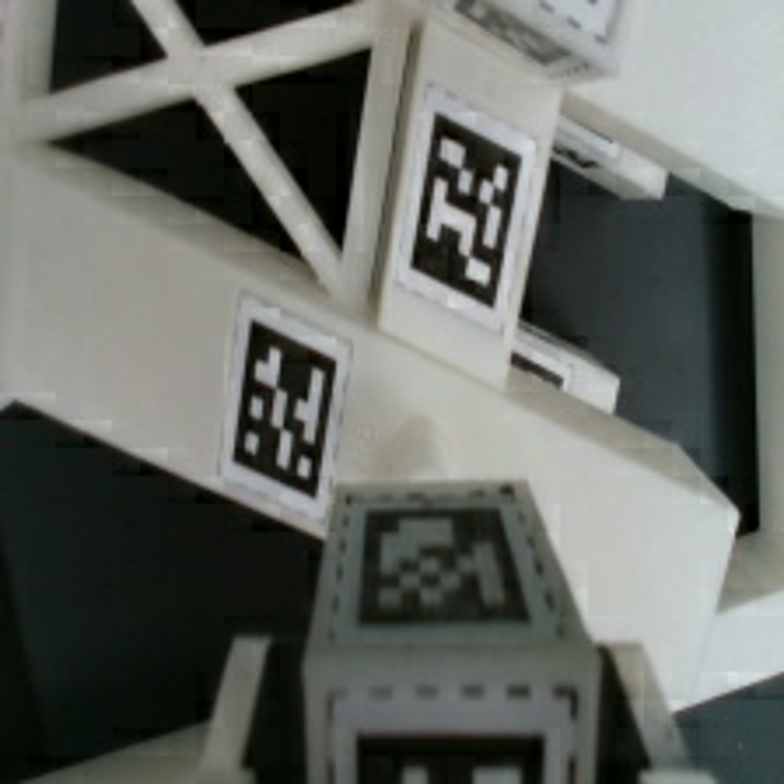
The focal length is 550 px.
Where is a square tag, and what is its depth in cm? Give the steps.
Position in the image: (288, 376)
Edges: (231, 404), (342, 418)
Span in the image = √((342 − 231)² + (418 − 404)²) = 112 px
Actual span ≈ 2.7 cm
Depth = focal length × actual span ÷ span in the image = 550 × 2.7 ÷ 112 = 13.3 cm
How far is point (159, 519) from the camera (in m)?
0.24
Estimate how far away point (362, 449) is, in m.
0.14
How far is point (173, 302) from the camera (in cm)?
13.1
